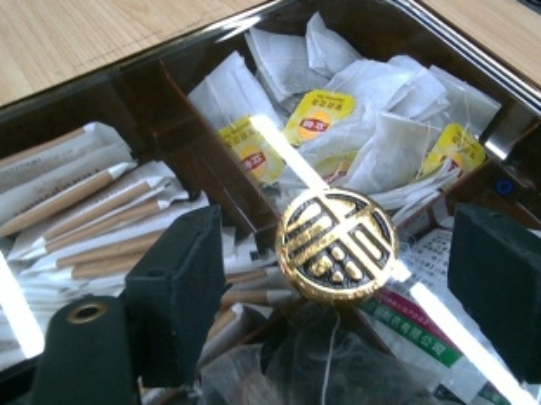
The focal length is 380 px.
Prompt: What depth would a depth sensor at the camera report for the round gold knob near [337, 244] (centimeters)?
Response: Depth: 12.0 cm.

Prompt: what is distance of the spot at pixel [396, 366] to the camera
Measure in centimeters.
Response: Close to 10.8 cm.

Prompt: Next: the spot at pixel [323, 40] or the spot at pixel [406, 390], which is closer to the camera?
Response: That's the spot at pixel [406, 390].

